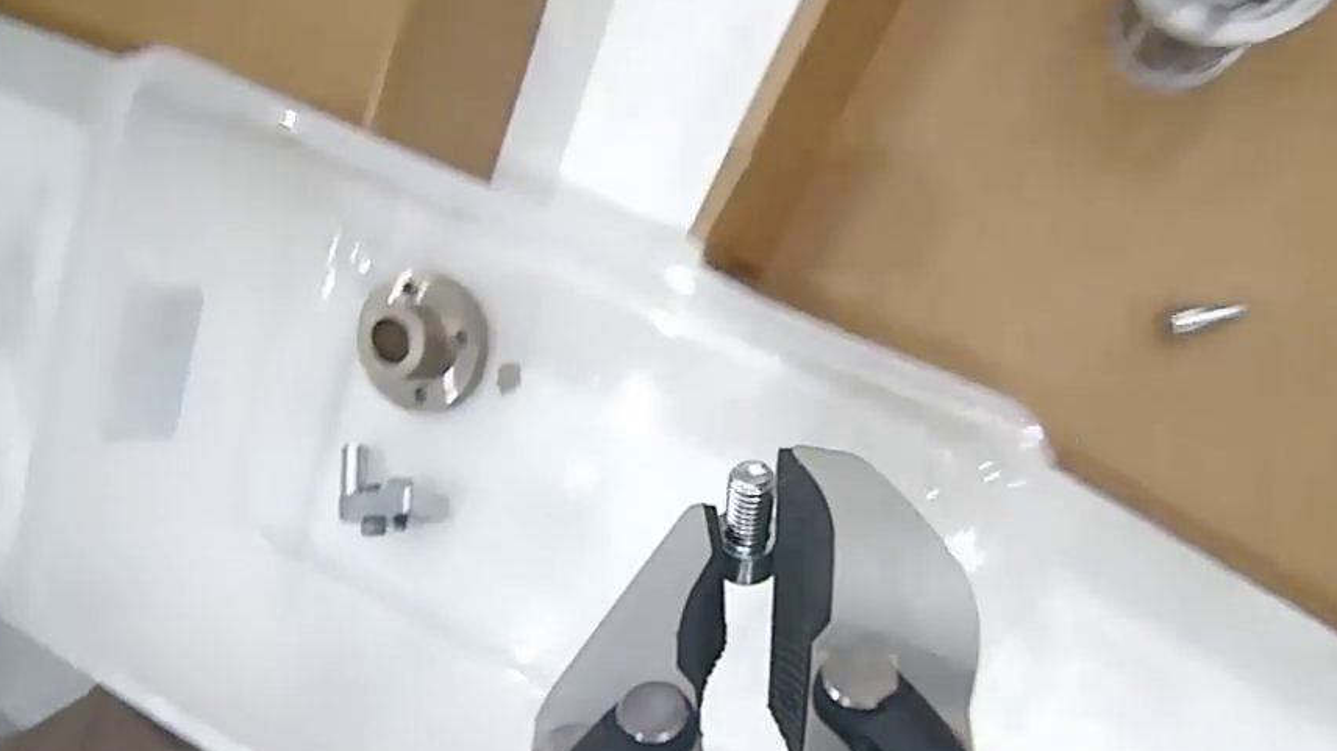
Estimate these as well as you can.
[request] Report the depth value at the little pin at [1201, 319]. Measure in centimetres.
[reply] 24.9 centimetres
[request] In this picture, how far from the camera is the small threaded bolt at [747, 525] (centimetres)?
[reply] 12.5 centimetres
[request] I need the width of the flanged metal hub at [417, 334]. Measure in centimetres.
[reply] 5.1 centimetres
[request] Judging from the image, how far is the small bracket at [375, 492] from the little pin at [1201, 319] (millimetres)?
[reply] 328 millimetres
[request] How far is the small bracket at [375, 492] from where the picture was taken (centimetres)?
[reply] 31.9 centimetres
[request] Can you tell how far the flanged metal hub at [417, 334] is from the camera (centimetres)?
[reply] 29.2 centimetres
